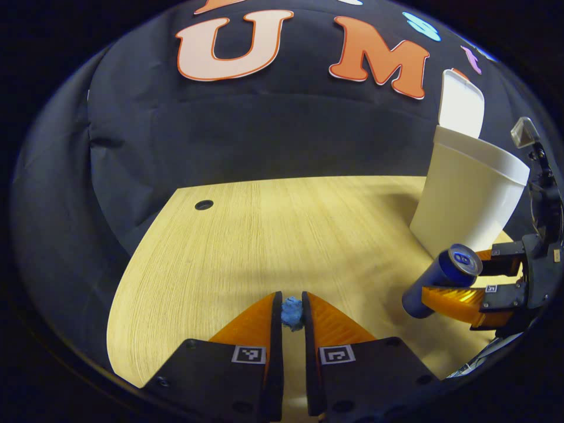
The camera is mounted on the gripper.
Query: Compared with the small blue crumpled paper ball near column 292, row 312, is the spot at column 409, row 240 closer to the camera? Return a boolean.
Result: False
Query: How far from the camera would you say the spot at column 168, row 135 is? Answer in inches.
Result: About 16.0 in.
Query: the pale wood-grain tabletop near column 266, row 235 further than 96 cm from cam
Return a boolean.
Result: False
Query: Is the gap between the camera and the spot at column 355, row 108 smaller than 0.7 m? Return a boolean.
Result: True
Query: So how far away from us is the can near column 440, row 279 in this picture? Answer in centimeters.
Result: About 13.4 cm.
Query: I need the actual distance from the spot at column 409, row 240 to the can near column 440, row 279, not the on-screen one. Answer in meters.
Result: About 0.247 m.
